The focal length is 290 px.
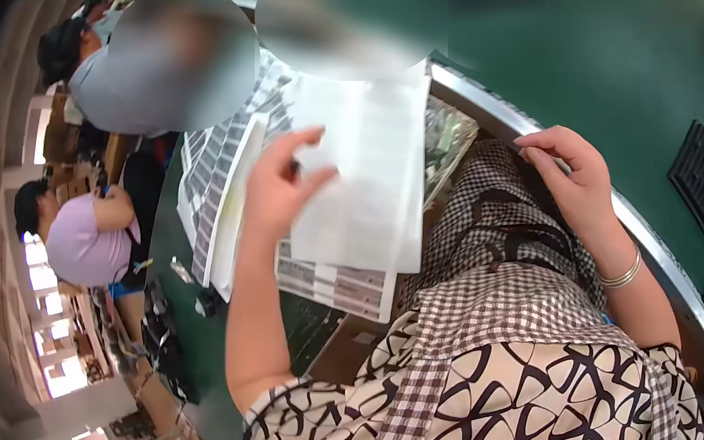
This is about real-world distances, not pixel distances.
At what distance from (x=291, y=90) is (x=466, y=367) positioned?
1.425 ft

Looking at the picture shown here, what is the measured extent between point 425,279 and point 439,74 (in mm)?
323

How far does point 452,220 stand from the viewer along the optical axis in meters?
0.499

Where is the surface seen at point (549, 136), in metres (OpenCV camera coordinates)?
(0.174, -0.078, 0.204)

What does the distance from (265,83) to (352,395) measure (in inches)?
19.11

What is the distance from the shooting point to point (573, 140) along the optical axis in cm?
19.1

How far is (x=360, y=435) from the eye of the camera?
0.490 feet

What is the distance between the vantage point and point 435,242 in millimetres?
492

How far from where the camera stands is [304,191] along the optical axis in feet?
0.889

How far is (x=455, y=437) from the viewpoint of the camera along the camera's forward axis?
5.27 inches

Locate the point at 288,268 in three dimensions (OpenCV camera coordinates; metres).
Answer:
(-0.097, 0.072, 0.424)

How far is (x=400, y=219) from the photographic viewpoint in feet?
1.117

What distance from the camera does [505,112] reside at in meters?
0.312

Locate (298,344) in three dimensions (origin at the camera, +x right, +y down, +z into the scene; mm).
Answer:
(-93, 203, 437)

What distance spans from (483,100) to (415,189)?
0.155 m

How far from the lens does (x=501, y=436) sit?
0.123 m
